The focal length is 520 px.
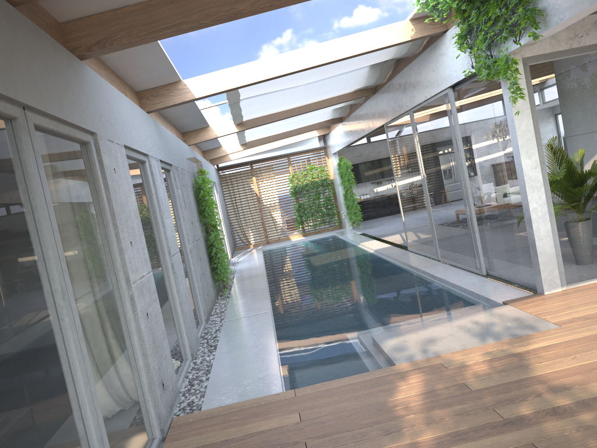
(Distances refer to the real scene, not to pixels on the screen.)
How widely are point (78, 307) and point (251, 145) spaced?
40.5 feet

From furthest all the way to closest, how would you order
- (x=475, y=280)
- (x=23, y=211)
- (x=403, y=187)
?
(x=403, y=187)
(x=475, y=280)
(x=23, y=211)

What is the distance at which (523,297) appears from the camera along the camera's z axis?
5.93 meters

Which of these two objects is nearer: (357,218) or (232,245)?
(357,218)

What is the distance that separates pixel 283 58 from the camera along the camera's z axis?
6765 millimetres

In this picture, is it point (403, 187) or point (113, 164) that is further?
point (403, 187)

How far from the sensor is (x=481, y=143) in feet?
22.4

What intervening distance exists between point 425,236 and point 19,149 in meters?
8.04

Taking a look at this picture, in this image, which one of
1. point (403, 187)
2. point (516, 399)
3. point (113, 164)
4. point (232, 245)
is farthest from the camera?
point (232, 245)

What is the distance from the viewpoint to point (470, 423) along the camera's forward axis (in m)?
3.40

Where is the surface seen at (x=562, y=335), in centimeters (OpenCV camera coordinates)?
(233, 98, 457)

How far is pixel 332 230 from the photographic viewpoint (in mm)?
19394

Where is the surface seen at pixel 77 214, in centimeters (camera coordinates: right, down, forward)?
(-147, -6, 342)

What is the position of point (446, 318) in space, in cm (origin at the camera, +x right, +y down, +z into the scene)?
(173, 110, 604)

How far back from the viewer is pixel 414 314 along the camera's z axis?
6446mm

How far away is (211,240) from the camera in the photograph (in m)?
9.59

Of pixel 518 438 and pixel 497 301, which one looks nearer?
pixel 518 438

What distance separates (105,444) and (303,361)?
2821mm

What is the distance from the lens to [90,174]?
3.88 metres

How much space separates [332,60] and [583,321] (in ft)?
14.0

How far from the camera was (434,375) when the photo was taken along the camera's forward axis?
14.0 ft

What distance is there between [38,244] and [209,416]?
2317mm

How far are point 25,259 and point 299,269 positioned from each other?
9523 millimetres
